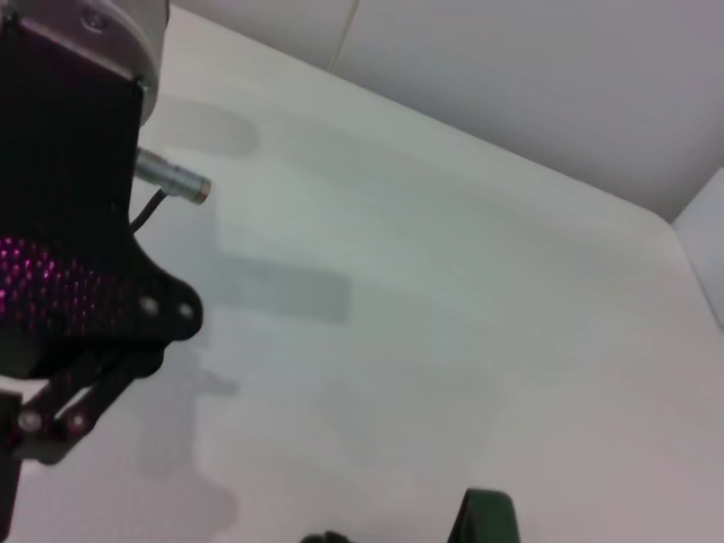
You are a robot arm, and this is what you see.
Estimate depth: the point at (601,204). The depth is 697 mm.
Need depth of the point at (534,350) from the camera. Roughly 479 mm.
In this photo, does the point at (212,506) lie less than 200 mm from the point the shot was taken from? nope
Distance of the point at (212,506) relative to the point at (601,204)? Around 525 mm, point to point.
Depth estimate for the point at (196,376), please. 347 mm, roughly.
How far do you reckon the point at (501,318) is from the point at (592,212)? Roughly 241 mm.
